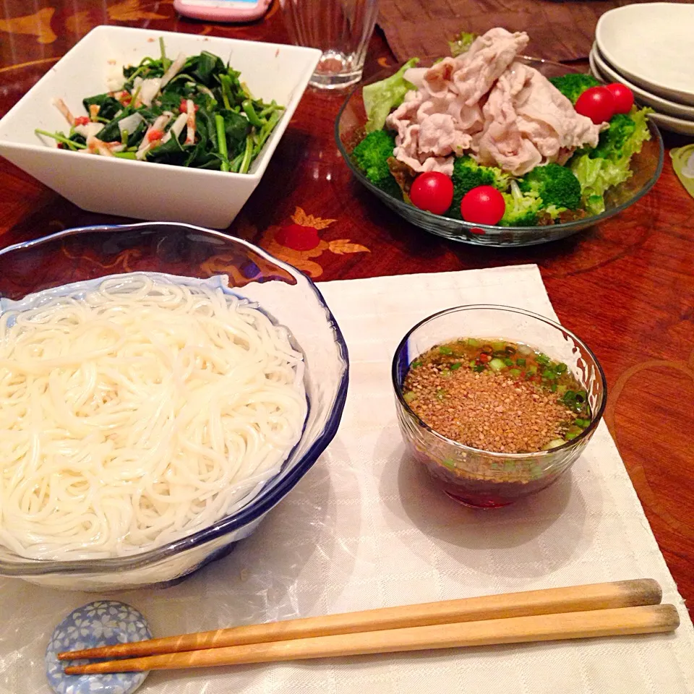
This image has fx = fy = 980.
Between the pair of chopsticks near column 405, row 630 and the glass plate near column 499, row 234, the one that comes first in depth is the pair of chopsticks.
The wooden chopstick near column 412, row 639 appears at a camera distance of 38 cm.
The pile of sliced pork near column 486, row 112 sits 58 cm from the camera.
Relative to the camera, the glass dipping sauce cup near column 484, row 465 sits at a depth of 40 cm.
